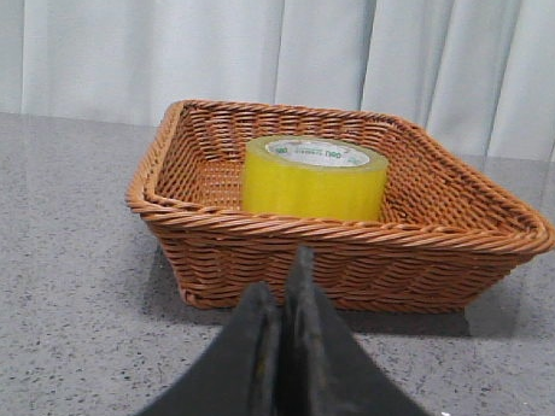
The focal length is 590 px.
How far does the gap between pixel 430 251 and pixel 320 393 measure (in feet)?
0.800

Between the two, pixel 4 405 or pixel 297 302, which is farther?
pixel 4 405

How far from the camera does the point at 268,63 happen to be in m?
0.746

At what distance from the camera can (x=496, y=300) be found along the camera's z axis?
0.384m

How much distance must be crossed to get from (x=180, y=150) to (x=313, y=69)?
0.328 meters

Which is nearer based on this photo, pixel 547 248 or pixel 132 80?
pixel 547 248

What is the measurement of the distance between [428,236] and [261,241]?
86mm

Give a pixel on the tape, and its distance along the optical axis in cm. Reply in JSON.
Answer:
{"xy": [315, 177], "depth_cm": 40.7}

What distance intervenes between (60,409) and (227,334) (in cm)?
18.7

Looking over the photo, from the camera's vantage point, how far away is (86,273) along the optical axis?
36.3 centimetres

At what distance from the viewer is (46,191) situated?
495mm

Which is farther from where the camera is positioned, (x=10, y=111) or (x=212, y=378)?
(x=10, y=111)

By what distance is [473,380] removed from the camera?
29.7cm

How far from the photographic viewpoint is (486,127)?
2.666 ft

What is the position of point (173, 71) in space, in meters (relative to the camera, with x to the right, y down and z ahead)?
(-0.132, -0.172, 0.747)

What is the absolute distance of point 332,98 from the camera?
0.770 m

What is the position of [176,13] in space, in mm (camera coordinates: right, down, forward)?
(-123, -237, 720)

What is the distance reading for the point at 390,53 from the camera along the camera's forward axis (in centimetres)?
75.1
